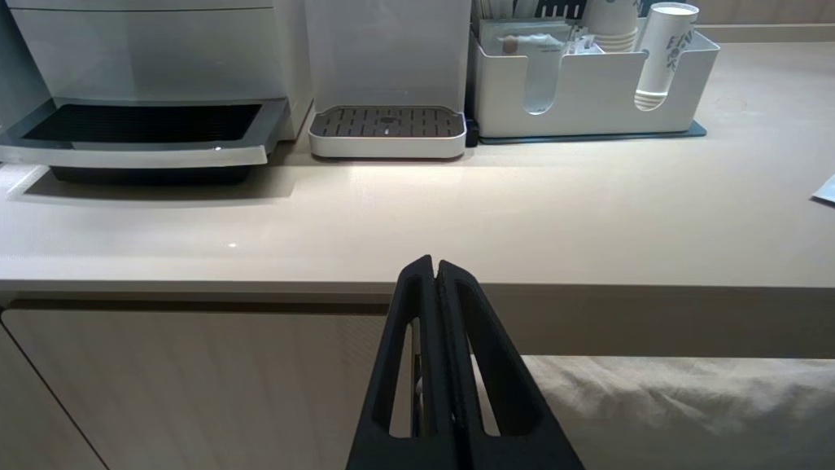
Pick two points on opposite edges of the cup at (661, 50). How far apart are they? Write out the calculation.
Physical span ~ 4.7 cm
Edge pixels: (640, 44), (680, 56)
Apparent span = sqrt((680 - 640)**2 + (56 - 44)**2) = 42 px
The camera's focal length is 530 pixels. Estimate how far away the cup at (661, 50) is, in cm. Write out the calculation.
Distance = focal length * physical span / apparent span = 530 * 4.7 / 42 = 59.3 cm
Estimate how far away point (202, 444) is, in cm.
64.5
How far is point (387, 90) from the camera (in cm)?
66.6
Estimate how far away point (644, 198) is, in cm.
56.0
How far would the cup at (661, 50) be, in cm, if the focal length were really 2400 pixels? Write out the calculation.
Distance = focal length * physical span / apparent span = 2400 * 4.7 / 42 = 268.6 cm
